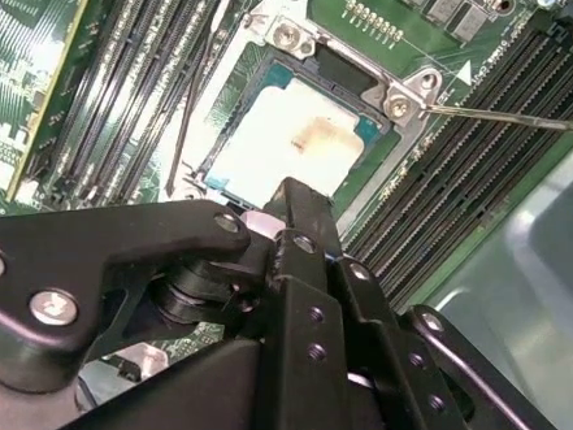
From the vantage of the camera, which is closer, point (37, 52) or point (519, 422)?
point (519, 422)

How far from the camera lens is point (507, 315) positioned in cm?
19.2

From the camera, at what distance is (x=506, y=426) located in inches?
3.90

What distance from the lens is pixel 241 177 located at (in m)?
0.197

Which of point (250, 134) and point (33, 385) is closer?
point (33, 385)

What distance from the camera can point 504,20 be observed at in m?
0.180

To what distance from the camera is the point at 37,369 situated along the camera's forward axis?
0.063 metres

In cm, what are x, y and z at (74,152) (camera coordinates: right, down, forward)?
(-8.2, -2.4, 19.5)

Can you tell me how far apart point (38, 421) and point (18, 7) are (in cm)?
15.8

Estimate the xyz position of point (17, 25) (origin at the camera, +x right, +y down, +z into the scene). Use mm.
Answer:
(-93, -66, 175)

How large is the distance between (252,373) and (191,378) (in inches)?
0.43

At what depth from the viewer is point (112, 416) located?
6.1 centimetres

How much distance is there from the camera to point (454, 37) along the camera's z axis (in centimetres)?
18.1

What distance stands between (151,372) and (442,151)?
172 mm

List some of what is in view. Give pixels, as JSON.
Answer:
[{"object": "thin wire lever", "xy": [543, 122]}]

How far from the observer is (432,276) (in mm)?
227

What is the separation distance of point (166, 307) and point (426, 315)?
0.200 ft

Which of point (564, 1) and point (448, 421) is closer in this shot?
point (448, 421)
